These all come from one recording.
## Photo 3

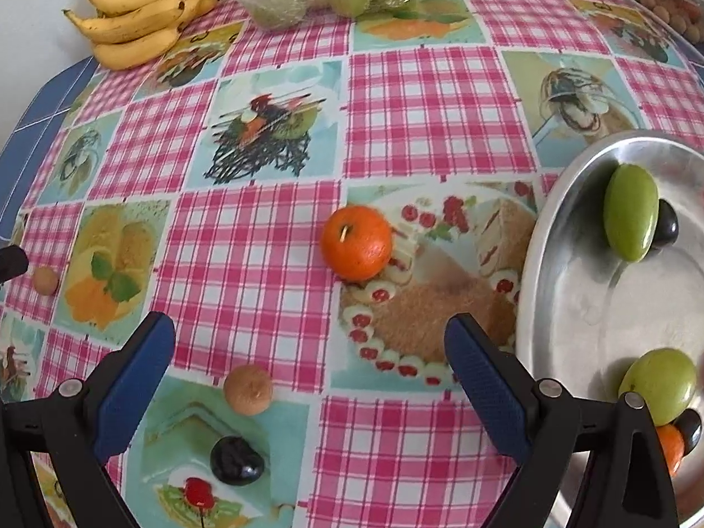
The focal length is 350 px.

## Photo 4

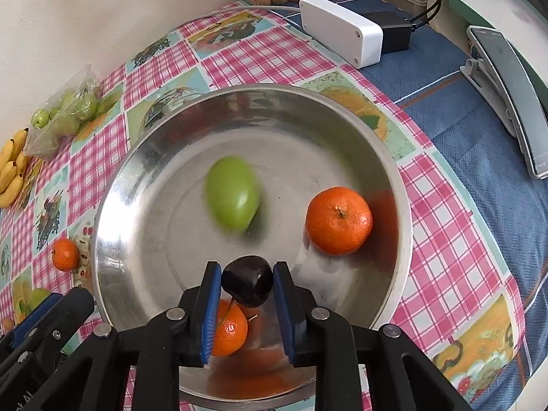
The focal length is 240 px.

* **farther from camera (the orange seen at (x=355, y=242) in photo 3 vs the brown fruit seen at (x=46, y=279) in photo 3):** The brown fruit.
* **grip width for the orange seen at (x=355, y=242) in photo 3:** 3.6 cm.
